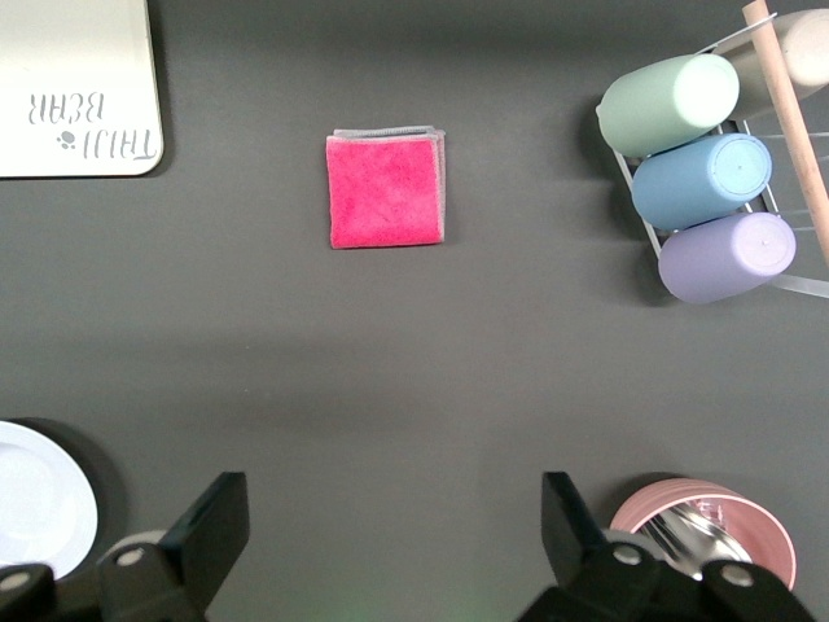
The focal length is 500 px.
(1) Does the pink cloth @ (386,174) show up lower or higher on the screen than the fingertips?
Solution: higher
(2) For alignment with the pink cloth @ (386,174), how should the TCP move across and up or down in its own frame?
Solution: 0.7 inches to the left, 6.3 inches up
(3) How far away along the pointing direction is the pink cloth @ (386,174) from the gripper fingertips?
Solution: 14.6 inches
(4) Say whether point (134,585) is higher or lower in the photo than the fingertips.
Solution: lower
